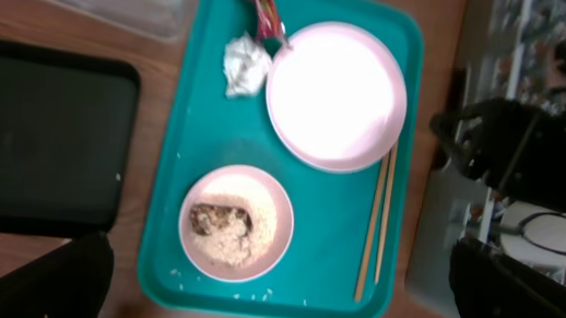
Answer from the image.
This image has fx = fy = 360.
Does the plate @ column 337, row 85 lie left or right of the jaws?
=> Right
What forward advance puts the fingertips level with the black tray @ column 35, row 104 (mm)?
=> ~283 mm
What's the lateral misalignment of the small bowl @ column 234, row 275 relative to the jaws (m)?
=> Left by 0.052 m
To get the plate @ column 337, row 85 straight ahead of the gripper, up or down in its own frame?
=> Down
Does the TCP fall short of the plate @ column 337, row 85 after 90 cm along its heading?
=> Nope
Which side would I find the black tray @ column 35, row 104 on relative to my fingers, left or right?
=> Left
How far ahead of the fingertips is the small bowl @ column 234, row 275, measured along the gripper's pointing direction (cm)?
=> ~19.8 cm
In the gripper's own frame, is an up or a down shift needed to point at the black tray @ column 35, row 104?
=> Down
